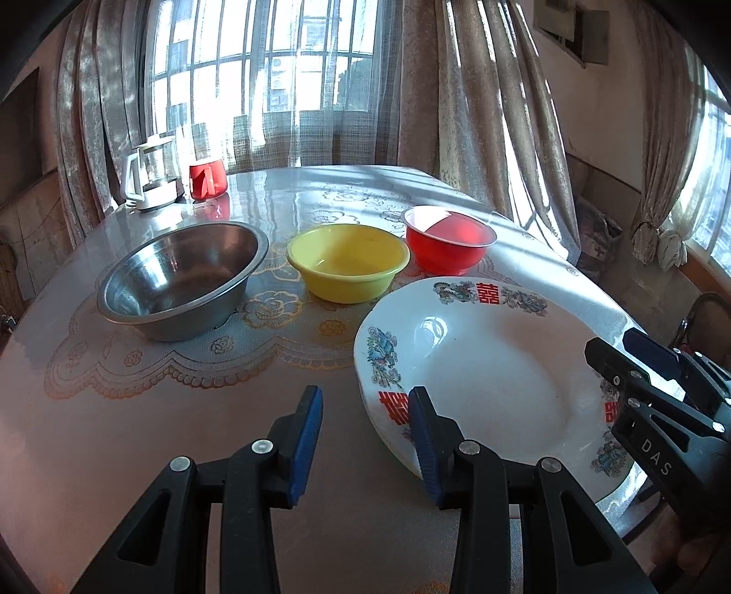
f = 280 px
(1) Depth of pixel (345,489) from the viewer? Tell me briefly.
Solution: Somewhere near 137 mm.
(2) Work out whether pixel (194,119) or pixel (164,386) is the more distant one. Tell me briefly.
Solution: Looks like pixel (194,119).
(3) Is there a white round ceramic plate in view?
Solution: yes
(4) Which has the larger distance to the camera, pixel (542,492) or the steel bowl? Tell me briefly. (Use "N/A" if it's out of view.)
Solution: It would be the steel bowl.
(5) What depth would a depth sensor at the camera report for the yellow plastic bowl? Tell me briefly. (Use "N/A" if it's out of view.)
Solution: The yellow plastic bowl sits about 308 mm away.
